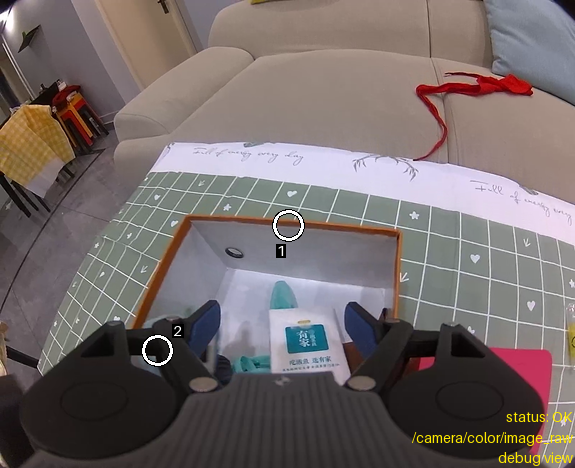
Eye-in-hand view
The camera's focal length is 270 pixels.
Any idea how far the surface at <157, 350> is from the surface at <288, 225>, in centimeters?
16.7cm
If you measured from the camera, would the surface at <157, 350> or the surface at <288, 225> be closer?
the surface at <157, 350>
